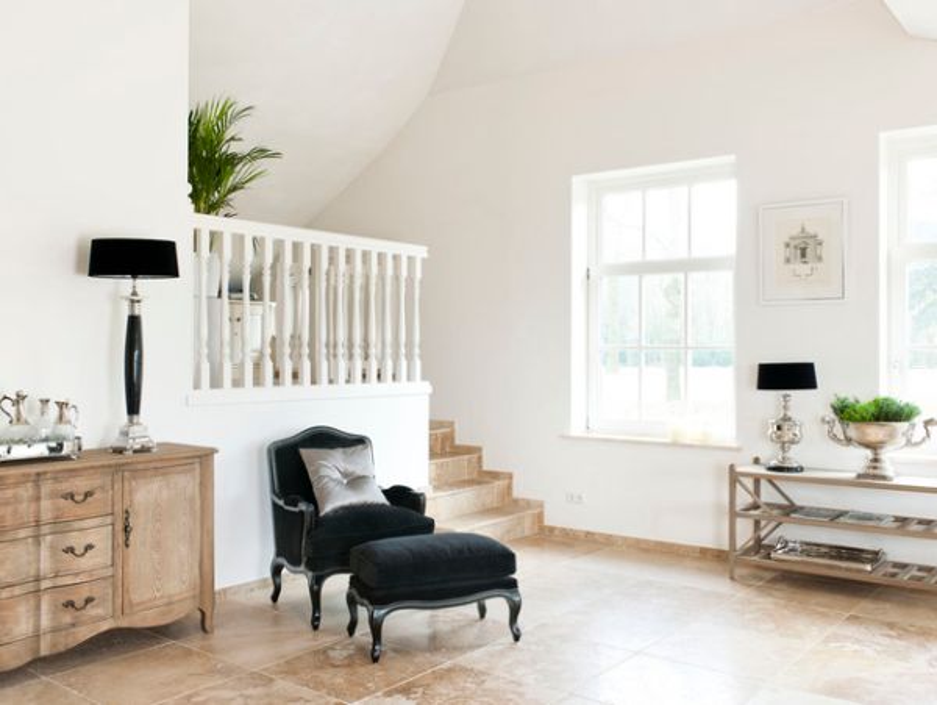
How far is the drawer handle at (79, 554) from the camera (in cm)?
365.4
